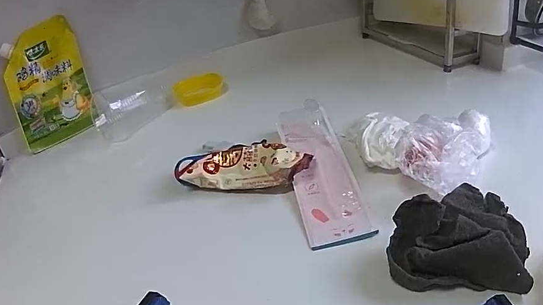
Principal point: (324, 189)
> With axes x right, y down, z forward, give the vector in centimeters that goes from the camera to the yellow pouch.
(-40.3, -15.1, 42.9)
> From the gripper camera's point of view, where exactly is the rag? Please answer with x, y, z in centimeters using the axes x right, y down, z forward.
(9.0, 3.5, 24.9)
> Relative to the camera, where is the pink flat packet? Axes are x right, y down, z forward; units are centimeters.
(0.1, -1.0, 34.2)
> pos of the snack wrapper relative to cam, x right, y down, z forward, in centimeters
(-7.9, -1.9, 34.3)
